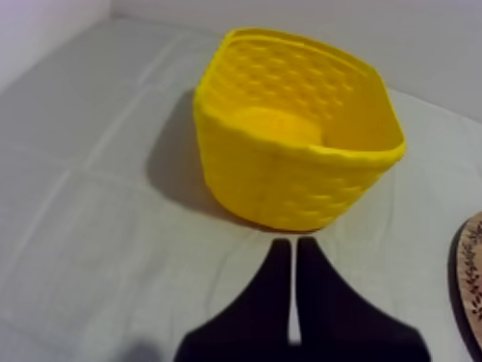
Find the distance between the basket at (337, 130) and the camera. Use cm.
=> The depth is 47.2 centimeters.
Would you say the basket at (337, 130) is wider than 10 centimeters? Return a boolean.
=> true
